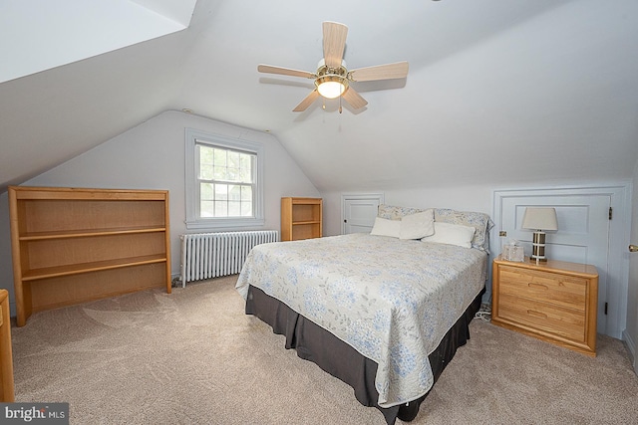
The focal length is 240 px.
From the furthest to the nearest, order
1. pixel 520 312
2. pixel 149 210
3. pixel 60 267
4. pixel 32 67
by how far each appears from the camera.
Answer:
pixel 149 210 > pixel 60 267 > pixel 520 312 > pixel 32 67

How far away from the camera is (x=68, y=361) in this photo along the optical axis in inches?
65.1

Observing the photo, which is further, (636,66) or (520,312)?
(520,312)

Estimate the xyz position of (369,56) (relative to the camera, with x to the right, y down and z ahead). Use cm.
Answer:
(40, -126, 189)

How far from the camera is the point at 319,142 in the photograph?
361cm

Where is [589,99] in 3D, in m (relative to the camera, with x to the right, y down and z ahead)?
(1.98, -0.83, 1.73)

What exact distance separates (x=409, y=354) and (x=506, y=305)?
166cm

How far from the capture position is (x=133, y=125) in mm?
2834

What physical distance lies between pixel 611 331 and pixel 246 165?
4638 millimetres

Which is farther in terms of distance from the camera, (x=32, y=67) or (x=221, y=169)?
(x=221, y=169)

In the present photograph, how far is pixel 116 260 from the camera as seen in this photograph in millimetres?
2824

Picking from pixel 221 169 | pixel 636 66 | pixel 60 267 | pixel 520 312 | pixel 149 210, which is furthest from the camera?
pixel 221 169

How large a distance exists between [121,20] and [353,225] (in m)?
3.81

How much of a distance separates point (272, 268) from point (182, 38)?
5.72ft

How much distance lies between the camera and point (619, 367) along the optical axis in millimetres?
1646

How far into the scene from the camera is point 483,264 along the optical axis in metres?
2.42

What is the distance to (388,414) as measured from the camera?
117 centimetres

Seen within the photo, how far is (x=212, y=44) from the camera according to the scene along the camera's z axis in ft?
5.86

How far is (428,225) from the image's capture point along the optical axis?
116 inches

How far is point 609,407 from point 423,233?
183 cm

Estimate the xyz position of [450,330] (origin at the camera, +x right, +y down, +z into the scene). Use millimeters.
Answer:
(921, 833, 1656)

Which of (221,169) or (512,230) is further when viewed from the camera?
(221,169)

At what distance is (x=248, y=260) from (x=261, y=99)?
6.06ft
